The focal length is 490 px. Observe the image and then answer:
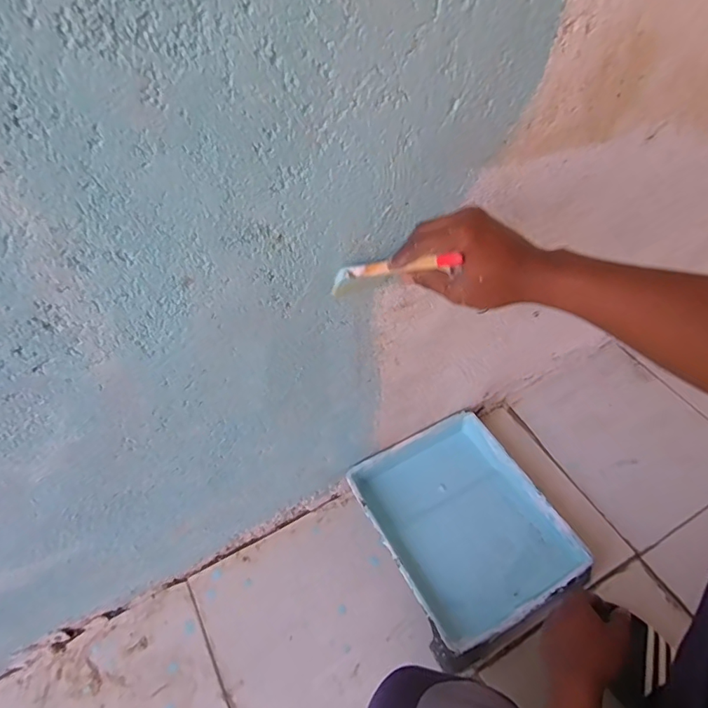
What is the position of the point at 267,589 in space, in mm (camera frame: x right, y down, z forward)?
(-149, 405, 850)

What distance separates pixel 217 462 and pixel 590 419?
2.509 ft

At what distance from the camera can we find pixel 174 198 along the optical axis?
410 millimetres

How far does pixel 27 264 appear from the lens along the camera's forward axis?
15.27 inches

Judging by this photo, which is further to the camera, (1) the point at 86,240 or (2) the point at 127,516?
(2) the point at 127,516

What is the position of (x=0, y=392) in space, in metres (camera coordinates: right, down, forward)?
(-0.323, 0.035, 0.451)

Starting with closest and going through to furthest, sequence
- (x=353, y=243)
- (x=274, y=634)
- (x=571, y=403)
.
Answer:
(x=353, y=243) < (x=274, y=634) < (x=571, y=403)

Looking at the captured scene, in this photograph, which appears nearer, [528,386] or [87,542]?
[87,542]

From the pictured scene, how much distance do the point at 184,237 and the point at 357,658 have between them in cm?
69.2

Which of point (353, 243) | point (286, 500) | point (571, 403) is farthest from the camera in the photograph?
point (571, 403)

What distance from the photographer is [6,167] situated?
0.338 metres

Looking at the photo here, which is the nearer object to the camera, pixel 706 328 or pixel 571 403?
pixel 706 328

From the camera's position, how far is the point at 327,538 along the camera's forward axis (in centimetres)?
90.5

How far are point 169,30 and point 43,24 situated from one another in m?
0.074

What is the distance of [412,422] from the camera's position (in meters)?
0.926

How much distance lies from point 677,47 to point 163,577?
1.079m

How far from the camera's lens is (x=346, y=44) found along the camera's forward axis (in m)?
0.394

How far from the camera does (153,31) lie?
1.077 feet

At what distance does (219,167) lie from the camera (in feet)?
1.349

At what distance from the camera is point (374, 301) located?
0.632 meters

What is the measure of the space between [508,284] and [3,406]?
47.8cm

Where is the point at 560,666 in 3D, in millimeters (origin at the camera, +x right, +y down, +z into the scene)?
(210, 318, 504)

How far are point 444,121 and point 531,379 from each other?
724mm
